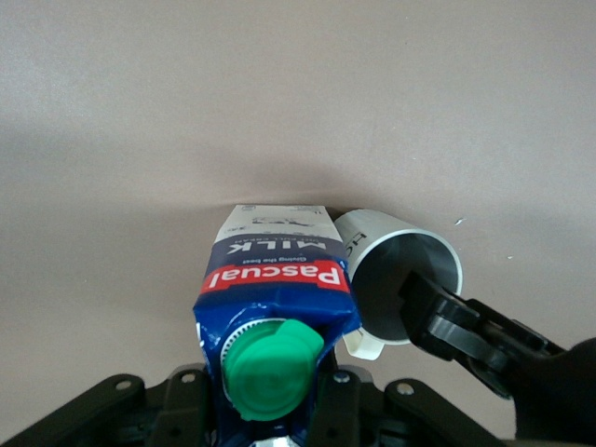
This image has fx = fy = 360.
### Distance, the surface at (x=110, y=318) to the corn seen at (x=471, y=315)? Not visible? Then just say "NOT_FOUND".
NOT_FOUND

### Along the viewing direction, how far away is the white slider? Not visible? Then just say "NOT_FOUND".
NOT_FOUND

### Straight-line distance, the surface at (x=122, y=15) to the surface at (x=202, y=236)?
6.7 inches

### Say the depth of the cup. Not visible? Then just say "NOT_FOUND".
11.2 inches

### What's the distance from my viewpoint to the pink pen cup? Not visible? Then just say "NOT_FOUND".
NOT_FOUND

